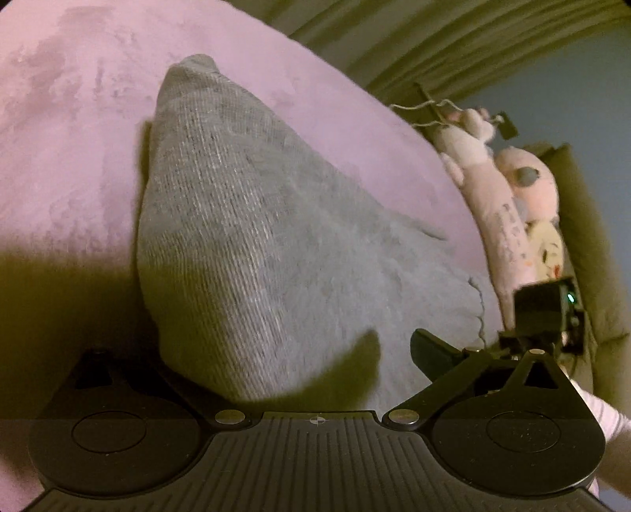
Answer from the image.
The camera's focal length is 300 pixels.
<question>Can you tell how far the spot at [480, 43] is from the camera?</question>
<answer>39.1 in.</answer>
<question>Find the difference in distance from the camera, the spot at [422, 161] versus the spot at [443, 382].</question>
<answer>19.6 in.</answer>
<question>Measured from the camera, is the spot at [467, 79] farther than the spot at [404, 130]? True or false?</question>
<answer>True.</answer>
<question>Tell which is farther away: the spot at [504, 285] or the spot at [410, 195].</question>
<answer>The spot at [504, 285].</answer>
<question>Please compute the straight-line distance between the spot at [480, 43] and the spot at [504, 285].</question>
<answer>48.1 in.</answer>
